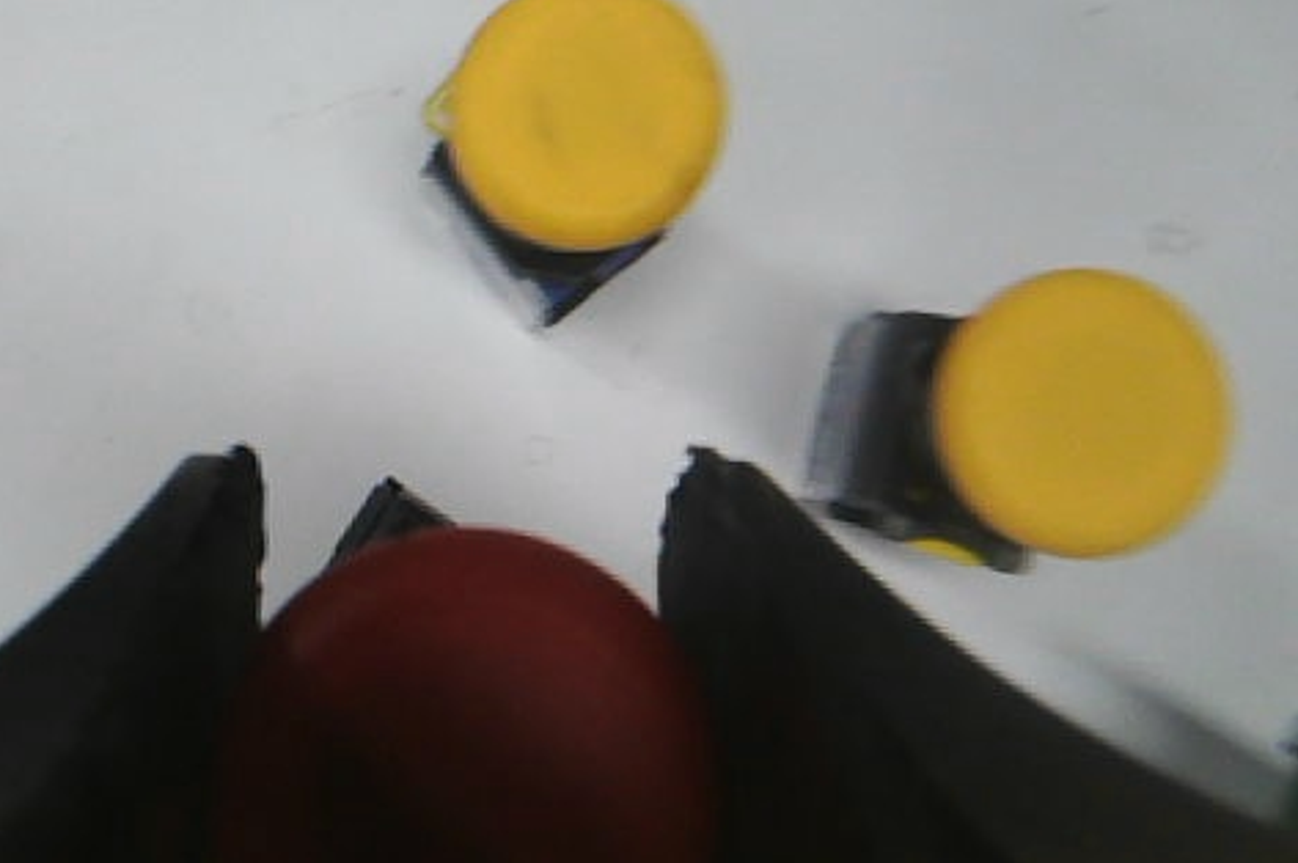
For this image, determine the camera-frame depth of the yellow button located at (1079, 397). 175 mm
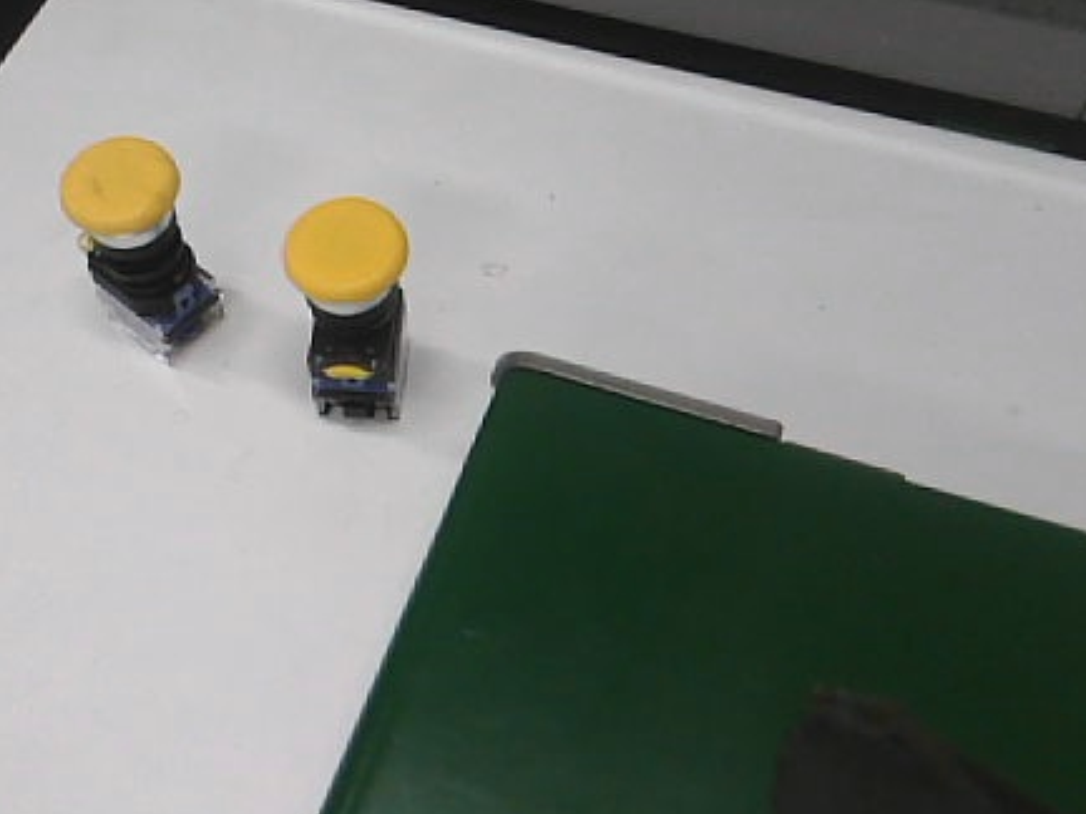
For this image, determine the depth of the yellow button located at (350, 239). 370 mm
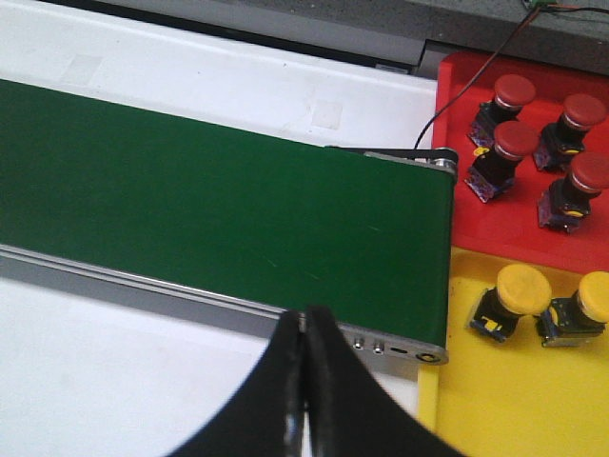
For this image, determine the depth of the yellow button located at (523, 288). 328 mm
